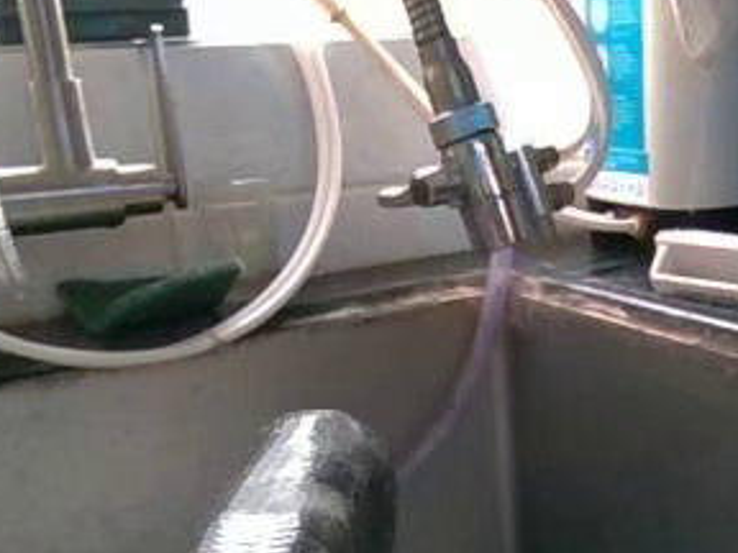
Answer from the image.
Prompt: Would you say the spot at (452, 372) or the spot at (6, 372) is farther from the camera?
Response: The spot at (452, 372)

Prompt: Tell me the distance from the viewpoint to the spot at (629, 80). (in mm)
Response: About 513 mm

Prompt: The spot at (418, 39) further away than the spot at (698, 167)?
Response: No

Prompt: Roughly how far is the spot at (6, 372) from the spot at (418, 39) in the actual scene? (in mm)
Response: About 224 mm

